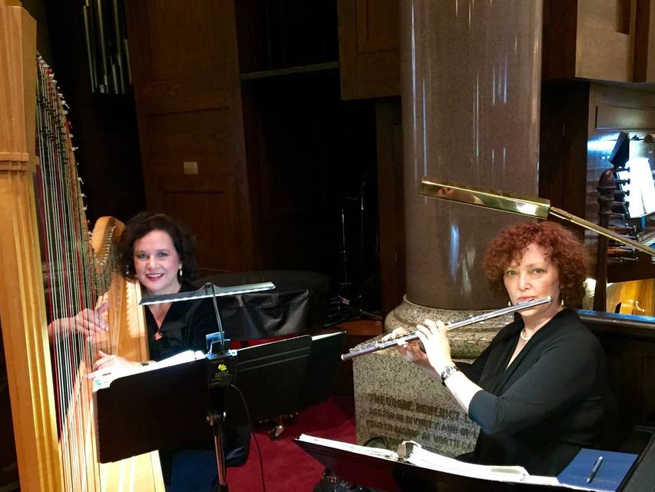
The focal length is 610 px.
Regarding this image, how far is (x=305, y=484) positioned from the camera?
3070mm

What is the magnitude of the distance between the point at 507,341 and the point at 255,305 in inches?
63.1

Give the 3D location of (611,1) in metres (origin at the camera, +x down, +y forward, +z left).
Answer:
(-1.47, 3.68, -1.70)

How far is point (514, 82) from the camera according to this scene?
245 cm

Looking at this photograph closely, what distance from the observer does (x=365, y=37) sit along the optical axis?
3659 millimetres

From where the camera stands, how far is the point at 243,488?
10.00 ft

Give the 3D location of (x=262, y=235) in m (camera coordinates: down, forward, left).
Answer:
(-0.09, 5.28, 0.57)

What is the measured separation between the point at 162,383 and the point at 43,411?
48 cm

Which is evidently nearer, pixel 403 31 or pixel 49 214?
pixel 49 214

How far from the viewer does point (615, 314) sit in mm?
2329

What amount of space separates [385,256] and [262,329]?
115 cm

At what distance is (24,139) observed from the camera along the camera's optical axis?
3.13 ft

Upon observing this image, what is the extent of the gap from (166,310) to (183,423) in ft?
3.21

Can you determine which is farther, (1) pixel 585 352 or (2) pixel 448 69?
(2) pixel 448 69

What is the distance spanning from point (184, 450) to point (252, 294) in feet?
4.00

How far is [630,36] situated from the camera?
3.86m

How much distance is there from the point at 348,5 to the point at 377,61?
392mm

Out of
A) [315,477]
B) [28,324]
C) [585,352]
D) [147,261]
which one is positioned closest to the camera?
[28,324]

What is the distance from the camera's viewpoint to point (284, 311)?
338 cm

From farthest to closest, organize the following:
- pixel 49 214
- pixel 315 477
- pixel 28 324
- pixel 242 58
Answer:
pixel 242 58, pixel 315 477, pixel 49 214, pixel 28 324

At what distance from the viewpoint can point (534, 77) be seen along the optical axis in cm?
249

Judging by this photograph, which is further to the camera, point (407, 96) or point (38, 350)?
point (407, 96)

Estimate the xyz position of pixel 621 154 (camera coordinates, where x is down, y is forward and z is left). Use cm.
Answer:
(-60, 403, -193)
